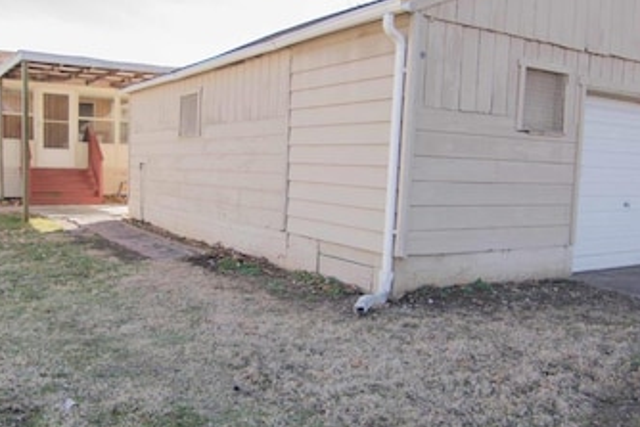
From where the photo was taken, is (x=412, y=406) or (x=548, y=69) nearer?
(x=412, y=406)

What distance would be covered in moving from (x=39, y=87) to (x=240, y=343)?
41.0 feet

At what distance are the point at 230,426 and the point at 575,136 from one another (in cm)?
551

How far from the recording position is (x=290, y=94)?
7.13 m

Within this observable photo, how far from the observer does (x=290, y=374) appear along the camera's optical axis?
3.95 metres

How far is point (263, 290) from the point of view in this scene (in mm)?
6221

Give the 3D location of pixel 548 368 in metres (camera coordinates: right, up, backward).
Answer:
(1.55, -1.06, -4.24)

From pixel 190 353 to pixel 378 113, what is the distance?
2.94m

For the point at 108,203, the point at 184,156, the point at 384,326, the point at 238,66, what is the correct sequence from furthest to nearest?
the point at 108,203 > the point at 184,156 > the point at 238,66 > the point at 384,326

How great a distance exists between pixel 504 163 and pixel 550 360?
257 cm

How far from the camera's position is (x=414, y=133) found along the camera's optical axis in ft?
18.4

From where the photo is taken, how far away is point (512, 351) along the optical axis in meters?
4.54

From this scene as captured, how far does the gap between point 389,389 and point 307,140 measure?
3688 millimetres

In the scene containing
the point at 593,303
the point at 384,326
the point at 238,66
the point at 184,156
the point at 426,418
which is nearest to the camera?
the point at 426,418

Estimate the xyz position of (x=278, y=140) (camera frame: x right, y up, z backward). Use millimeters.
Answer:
(-527, 894, -7353)

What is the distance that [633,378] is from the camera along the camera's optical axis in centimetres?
417

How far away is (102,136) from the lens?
15.6 meters

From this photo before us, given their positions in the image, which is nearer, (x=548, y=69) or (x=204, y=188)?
(x=548, y=69)

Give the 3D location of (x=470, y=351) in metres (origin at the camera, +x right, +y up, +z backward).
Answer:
(1.08, -1.01, -4.49)

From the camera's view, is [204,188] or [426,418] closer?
[426,418]

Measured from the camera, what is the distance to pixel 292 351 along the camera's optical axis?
14.4 feet

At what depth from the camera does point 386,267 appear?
571 centimetres

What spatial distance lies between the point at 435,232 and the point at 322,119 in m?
1.77
